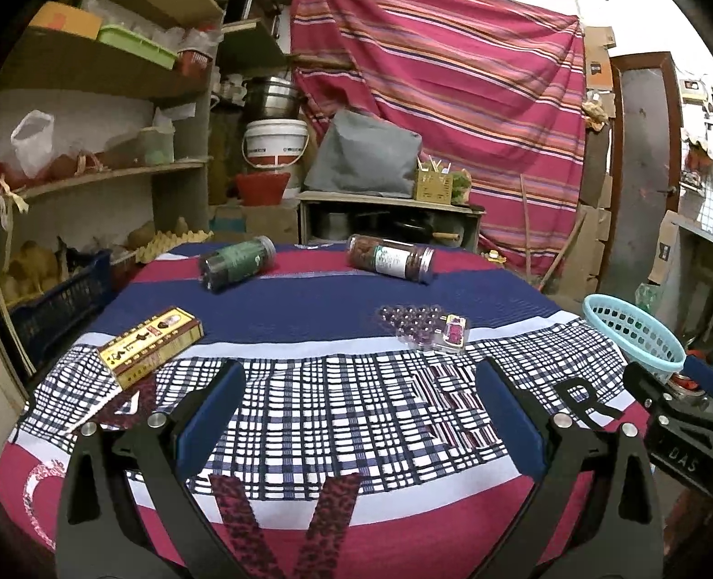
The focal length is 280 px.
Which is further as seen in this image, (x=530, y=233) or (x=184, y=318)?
(x=530, y=233)

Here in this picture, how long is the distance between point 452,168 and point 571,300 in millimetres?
1275

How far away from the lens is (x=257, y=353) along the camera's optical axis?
0.267 m

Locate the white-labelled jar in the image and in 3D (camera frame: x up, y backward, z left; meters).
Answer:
(391, 262), at (0.042, -0.445, -0.055)

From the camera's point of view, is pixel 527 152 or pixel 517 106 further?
pixel 527 152

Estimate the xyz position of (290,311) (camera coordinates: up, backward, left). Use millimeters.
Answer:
(-28, -346, 82)

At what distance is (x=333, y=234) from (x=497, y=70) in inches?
51.04

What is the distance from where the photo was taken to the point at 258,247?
0.431 metres

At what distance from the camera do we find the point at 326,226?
1.180 meters

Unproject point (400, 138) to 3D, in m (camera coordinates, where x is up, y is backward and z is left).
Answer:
(0.621, -1.033, -0.180)

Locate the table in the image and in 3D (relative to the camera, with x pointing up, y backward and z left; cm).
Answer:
(313, 449), at (-11.2, -17.2, 3.0)

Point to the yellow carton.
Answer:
(150,346)

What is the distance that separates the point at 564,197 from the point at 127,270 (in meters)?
2.211

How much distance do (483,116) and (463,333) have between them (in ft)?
4.860

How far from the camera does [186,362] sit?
236mm

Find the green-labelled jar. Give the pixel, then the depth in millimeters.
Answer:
(236, 262), 393 millimeters

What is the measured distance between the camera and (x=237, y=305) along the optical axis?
1.155 feet

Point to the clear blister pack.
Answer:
(425, 328)

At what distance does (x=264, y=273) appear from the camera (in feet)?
1.479

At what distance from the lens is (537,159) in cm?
135.2

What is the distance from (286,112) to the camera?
1.071m

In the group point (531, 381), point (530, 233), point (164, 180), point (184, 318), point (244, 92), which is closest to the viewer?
point (531, 381)
